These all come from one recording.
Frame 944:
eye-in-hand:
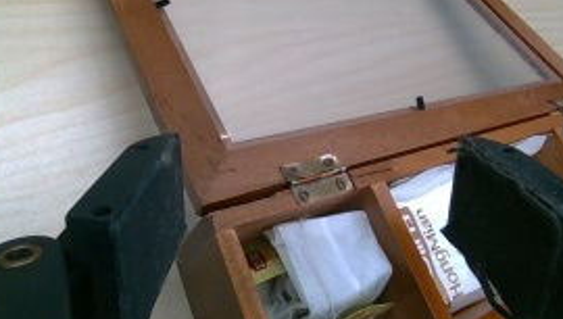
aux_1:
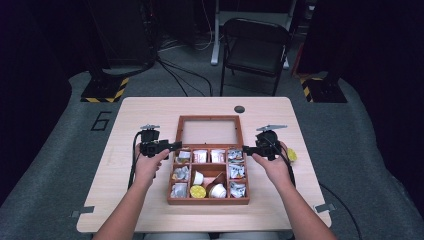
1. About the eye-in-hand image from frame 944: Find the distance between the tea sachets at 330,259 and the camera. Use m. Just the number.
0.152
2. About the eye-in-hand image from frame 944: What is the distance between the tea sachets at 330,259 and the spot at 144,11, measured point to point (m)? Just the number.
0.124
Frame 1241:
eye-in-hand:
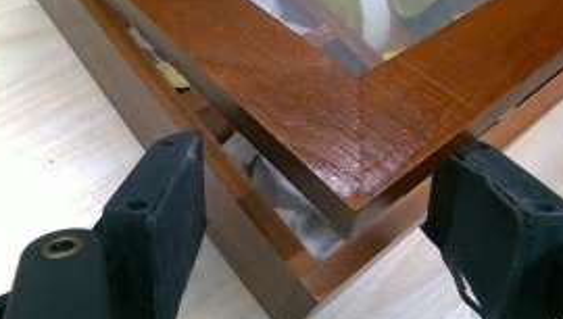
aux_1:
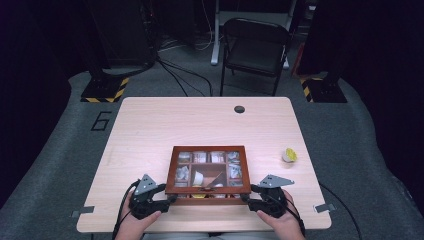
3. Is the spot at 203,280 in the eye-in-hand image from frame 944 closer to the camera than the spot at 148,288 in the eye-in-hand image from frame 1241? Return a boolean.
False
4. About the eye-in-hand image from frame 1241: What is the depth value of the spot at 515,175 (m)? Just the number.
0.079
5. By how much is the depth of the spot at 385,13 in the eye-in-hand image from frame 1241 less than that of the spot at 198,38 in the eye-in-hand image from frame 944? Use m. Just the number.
0.055
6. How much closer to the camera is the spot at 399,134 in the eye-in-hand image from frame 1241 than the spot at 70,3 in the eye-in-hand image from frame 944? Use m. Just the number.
0.130
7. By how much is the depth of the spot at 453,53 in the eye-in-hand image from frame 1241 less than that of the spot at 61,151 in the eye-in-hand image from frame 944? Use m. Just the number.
0.085
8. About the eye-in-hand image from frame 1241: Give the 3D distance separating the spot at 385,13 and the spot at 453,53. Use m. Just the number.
0.090
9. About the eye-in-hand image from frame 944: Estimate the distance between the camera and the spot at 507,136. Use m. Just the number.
0.211
